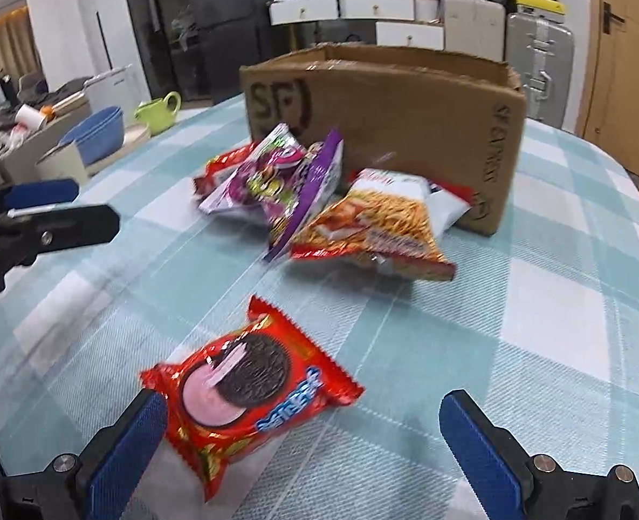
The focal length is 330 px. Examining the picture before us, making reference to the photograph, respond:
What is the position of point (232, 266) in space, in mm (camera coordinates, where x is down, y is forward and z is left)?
(4, 219, 58)

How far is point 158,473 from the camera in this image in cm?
11.5

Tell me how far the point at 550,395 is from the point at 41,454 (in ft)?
0.945

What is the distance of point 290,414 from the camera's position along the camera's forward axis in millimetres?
115

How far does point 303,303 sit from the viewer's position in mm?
190

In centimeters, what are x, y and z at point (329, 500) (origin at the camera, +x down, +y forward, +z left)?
(9.6, 10.8, -0.5)

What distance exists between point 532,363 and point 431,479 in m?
0.087

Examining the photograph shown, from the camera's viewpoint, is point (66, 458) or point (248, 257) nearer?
point (66, 458)

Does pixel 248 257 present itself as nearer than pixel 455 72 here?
Yes

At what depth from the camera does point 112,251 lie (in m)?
0.253

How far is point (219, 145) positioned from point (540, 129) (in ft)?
1.680

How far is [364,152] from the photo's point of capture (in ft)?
0.782

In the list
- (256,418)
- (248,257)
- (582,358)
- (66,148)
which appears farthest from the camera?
(66,148)

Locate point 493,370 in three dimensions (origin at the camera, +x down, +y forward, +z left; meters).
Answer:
(0.054, 0.148, -0.091)

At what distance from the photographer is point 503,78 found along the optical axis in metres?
0.265

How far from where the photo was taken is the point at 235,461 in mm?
121

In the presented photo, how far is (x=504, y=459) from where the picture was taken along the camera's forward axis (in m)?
0.063

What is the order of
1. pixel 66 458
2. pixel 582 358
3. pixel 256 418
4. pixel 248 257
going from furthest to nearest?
1. pixel 248 257
2. pixel 582 358
3. pixel 256 418
4. pixel 66 458

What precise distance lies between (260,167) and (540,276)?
210 millimetres

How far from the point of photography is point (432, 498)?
104 mm

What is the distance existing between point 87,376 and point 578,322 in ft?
1.028

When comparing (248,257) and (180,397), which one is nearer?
(180,397)

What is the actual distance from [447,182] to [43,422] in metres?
0.313
